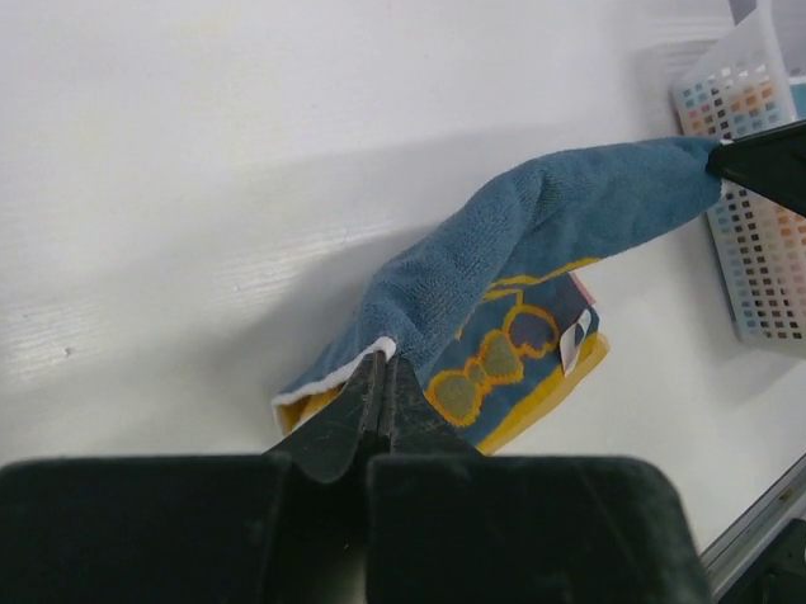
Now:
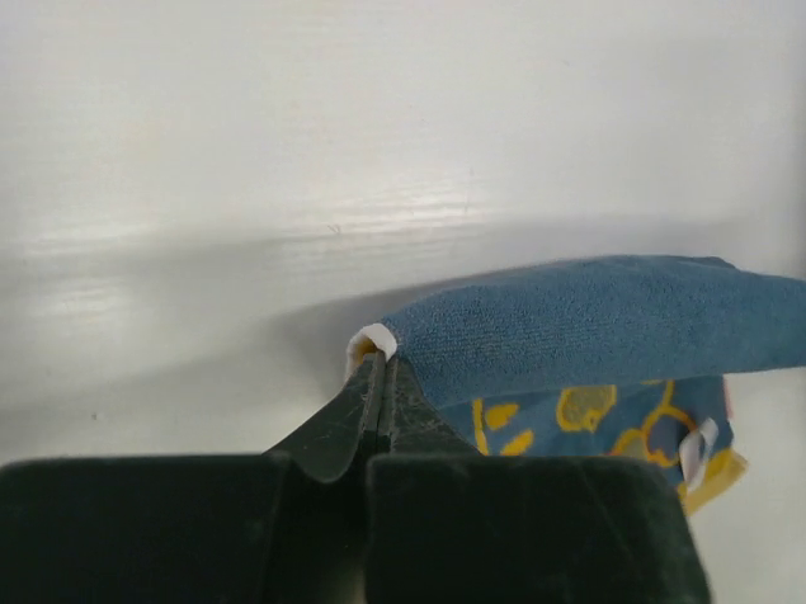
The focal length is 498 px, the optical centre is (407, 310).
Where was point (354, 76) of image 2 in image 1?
[260, 85]
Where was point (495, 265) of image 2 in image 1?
[398, 223]
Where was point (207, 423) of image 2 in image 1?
[173, 362]
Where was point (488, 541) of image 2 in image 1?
on the gripper
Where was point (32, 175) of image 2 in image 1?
[9, 172]
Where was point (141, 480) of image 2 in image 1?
on the gripper
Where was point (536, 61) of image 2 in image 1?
[406, 65]
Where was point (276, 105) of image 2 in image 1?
[200, 110]
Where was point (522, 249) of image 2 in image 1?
[419, 209]
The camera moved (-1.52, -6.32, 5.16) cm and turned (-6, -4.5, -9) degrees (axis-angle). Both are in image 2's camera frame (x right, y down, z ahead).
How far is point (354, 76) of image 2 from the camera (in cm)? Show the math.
In image 1: (260, 85)
Lens distortion: small
Without the rotation = (260, 85) rotated by (6, 4.5, 9) degrees = (337, 5)
Disparity in y = 5 - 76 = -71 px
Pixels from centre = 5 - 310 = -305 px
Depth = (focal length * move down - pixels from centre * move ahead) / disparity = (498 * (-6.32) - (-305) * 5.16) / (-71) = (-3147.36 - (-1573.8)) / (-71) = -1573.56 / (-71) = 22.2 cm
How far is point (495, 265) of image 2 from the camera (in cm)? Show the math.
In image 1: (398, 223)
Lens distortion: small
Without the rotation = (398, 223) rotated by (6, 4.5, 9) degrees = (456, 171)
Disparity in y = 171 - 265 = -94 px
Pixels from centre = 171 - 310 = -139 px
Depth = (focal length * move down - pixels from centre * move ahead) / disparity = (498 * (-6.32) - (-139) * 5.16) / (-94) = (-3147.36 - (-717.24)) / (-94) = -2430.12 / (-94) = 25.9 cm
